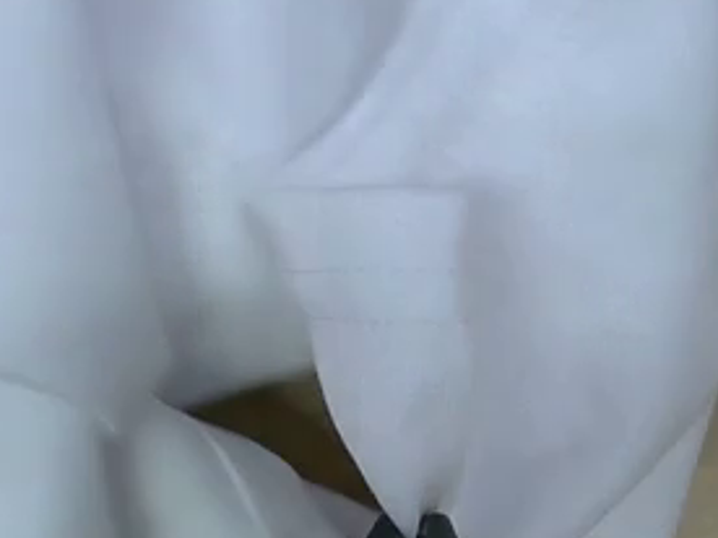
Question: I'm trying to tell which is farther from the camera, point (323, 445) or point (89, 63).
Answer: point (323, 445)

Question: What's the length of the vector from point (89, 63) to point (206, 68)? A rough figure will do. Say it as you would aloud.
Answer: two centimetres

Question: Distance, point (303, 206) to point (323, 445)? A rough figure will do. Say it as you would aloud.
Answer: seven centimetres

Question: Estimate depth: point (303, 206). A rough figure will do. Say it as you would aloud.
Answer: sixteen centimetres

